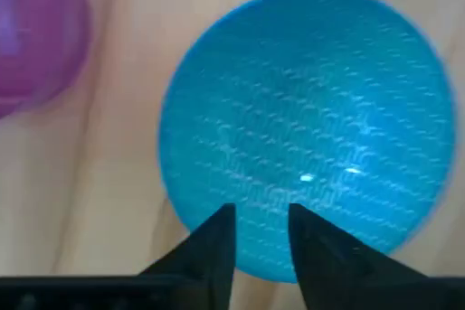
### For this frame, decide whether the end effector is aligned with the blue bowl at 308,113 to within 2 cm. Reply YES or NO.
NO

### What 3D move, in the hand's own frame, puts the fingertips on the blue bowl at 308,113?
3.3 cm to the right, 2.4 cm up, 8.0 cm forward

